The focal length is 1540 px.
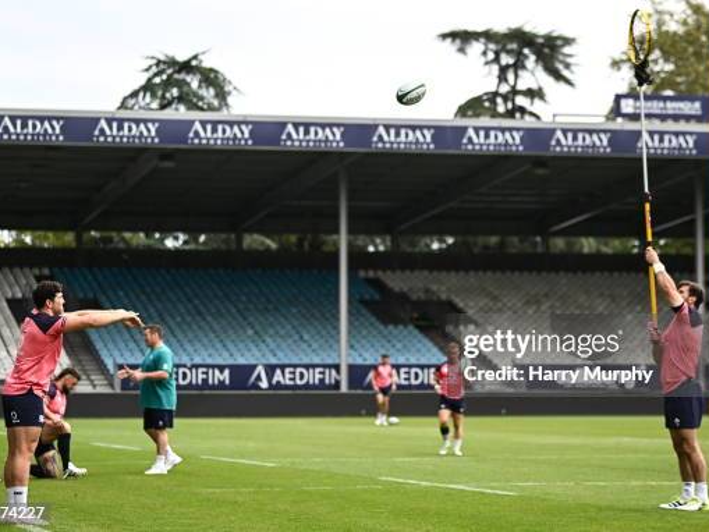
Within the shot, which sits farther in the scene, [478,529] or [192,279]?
[192,279]

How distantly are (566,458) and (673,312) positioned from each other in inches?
389

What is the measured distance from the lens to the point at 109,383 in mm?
49553

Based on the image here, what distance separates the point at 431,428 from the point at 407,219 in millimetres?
23392

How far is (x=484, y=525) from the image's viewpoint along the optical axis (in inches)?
540

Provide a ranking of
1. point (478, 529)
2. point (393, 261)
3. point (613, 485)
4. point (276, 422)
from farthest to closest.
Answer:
point (393, 261) > point (276, 422) > point (613, 485) > point (478, 529)

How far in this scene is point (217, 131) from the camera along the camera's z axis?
44.0 m

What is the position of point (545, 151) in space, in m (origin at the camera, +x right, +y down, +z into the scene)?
(5.75, -3.46, 46.35)

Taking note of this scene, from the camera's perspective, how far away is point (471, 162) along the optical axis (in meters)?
49.2

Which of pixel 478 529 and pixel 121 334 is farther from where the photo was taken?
pixel 121 334

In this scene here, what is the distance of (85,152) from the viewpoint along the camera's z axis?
46.4 meters

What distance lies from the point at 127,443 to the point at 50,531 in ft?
53.3

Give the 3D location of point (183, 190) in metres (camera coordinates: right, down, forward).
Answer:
(-6.01, -2.66, 54.10)

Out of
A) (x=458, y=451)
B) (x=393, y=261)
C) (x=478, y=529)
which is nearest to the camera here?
(x=478, y=529)

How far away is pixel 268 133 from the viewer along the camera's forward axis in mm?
44341

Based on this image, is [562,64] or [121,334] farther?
[562,64]

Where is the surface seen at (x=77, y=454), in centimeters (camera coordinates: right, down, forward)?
(-445, 303, 2477)

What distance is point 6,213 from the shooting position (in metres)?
59.2

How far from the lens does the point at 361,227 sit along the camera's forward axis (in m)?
62.9

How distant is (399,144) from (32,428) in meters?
33.1

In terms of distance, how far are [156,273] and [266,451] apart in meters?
33.5

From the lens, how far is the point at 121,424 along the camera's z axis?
39752mm

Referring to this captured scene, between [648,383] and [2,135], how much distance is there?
3034 cm
